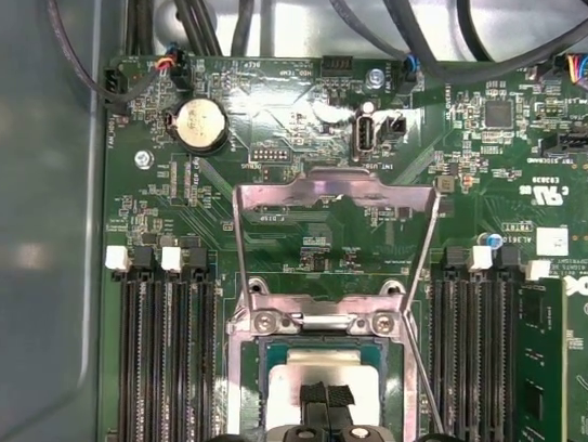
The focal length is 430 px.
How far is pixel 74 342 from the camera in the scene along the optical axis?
0.161 m

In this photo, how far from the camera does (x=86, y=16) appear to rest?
17.1cm

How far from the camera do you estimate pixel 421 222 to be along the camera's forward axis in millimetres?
177

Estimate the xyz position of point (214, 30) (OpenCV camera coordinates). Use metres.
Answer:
(-0.036, -0.086, 0.199)

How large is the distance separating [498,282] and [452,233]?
2.7 cm

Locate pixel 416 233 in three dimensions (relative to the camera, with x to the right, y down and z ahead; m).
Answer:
(0.051, 0.005, 0.177)

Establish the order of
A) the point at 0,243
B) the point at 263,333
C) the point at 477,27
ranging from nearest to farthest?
the point at 0,243
the point at 263,333
the point at 477,27

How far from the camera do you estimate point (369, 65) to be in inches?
7.19

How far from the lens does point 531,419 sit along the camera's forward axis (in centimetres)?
15.4

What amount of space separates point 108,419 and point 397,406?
118 millimetres

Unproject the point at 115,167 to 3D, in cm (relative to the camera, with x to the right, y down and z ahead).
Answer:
(-7.4, -2.2, 18.0)

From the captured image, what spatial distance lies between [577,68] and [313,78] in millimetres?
102

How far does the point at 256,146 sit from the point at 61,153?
0.072m

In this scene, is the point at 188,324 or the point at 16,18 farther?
the point at 188,324

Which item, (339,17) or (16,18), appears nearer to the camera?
(16,18)

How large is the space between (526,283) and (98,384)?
17.5 cm

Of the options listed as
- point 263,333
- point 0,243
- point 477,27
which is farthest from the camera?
point 477,27

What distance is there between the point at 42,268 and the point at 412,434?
0.499ft

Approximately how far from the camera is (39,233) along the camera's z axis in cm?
14.1

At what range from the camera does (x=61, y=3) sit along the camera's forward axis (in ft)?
0.506

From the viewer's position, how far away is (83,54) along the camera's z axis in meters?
0.170

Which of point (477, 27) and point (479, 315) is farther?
point (477, 27)

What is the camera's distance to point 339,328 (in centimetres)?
16.8
